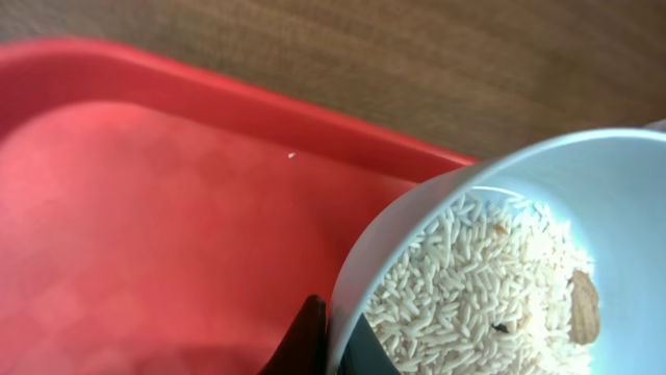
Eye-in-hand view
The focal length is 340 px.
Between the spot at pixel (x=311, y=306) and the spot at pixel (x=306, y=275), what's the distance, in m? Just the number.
0.055
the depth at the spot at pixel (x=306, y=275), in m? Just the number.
0.137
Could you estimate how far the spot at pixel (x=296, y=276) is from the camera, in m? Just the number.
0.136
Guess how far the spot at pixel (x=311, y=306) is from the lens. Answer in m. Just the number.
0.083
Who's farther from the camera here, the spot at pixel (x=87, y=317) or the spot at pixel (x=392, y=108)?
spot at pixel (x=392, y=108)
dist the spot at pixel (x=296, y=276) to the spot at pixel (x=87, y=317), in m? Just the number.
0.071
